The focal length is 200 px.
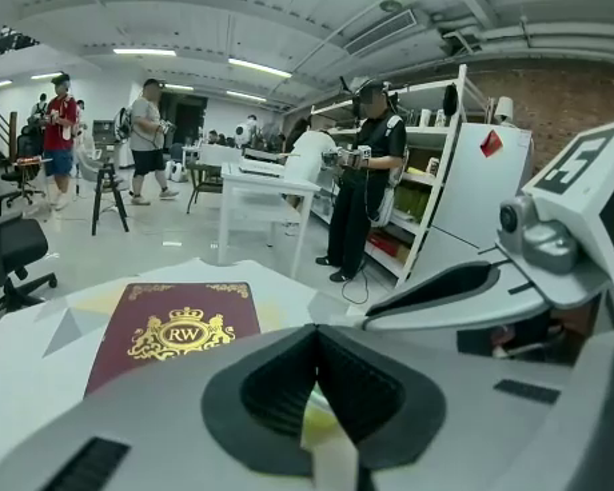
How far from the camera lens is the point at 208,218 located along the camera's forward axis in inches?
96.00

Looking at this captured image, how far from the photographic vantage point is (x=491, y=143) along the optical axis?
3.077 feet

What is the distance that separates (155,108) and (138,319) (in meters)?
3.010

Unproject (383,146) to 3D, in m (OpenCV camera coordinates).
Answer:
(0.549, -0.704, 1.271)

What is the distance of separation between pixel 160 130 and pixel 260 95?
3657mm

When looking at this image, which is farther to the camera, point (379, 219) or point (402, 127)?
point (379, 219)

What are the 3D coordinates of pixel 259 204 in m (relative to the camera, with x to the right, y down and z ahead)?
(-0.324, -0.274, 1.327)

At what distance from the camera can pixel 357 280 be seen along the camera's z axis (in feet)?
6.232

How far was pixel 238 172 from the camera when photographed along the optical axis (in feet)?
3.616

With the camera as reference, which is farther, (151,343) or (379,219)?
(379,219)

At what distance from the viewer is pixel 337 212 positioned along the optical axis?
182.1 cm

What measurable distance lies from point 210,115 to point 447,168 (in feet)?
19.034

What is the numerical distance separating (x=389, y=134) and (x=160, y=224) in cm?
239.6

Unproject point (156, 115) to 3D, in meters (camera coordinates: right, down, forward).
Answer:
(-1.935, -1.608, 1.901)

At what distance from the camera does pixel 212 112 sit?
14.878 ft

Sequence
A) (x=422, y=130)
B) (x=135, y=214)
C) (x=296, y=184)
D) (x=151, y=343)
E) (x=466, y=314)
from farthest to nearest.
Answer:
(x=135, y=214)
(x=422, y=130)
(x=296, y=184)
(x=151, y=343)
(x=466, y=314)

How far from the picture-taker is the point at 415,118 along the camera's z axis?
1.988m

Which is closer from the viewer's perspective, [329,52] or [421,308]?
[421,308]

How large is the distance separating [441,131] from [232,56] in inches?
171.37

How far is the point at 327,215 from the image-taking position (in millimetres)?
2964

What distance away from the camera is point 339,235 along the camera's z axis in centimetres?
188.4

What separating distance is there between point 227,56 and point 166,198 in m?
3.168

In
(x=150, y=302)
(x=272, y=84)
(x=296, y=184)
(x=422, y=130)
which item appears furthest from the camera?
(x=272, y=84)
